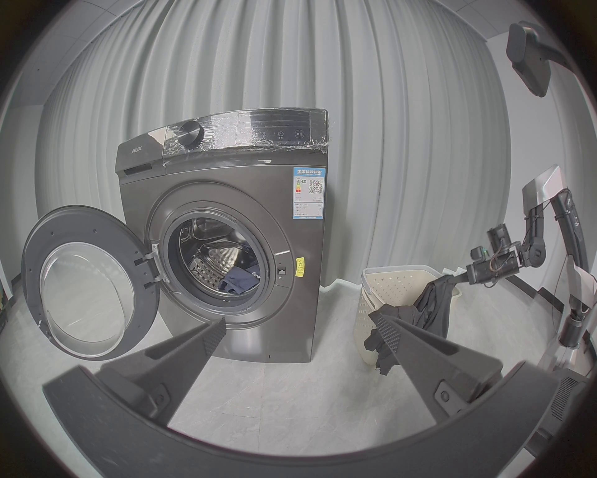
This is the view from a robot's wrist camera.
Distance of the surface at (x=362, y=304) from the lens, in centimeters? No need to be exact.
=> 60 centimeters
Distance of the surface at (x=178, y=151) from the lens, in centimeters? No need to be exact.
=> 28 centimeters
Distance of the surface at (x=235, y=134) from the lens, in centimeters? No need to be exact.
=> 28 centimeters
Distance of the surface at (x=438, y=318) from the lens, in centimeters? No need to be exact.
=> 40 centimeters
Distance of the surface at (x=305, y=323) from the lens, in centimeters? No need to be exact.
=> 47 centimeters
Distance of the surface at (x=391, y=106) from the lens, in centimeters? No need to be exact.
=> 70 centimeters
